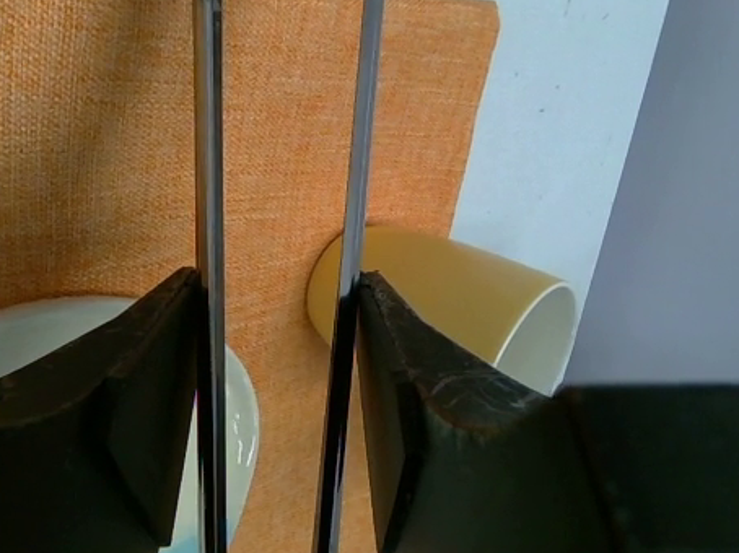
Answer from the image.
Q1. Which image half, right or left, should the arm drop a lid in so it is on the other side from the yellow cup at (511,313)?
A1. left

Q2. Which way must the camera pan, left or right, for the yellow cup at (511,313) to arrive at the middle of the frame?
A2. right

